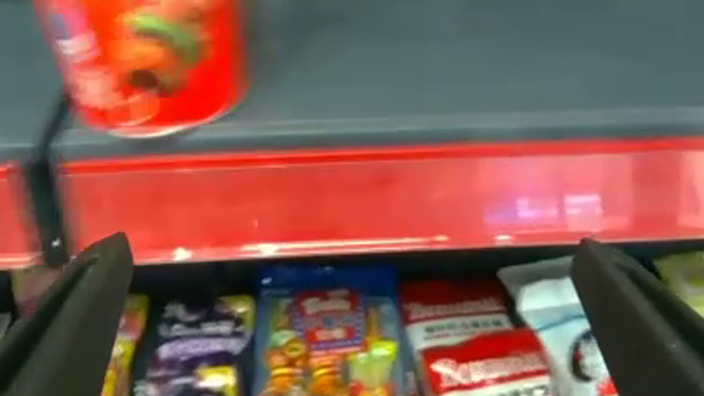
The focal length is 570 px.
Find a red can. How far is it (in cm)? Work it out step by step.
Location: (143, 46)
Edge pixels: (54, 47), (244, 47)
Span in the image = 244 − 54 = 190 px
True span ≈ 6.6 cm
Depth = focal length × true span ÷ span in the image = 570 × 6.6 ÷ 190 = 19.8 cm
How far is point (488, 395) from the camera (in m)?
0.55
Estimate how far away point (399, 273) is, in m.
0.69
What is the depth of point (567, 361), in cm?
57.0
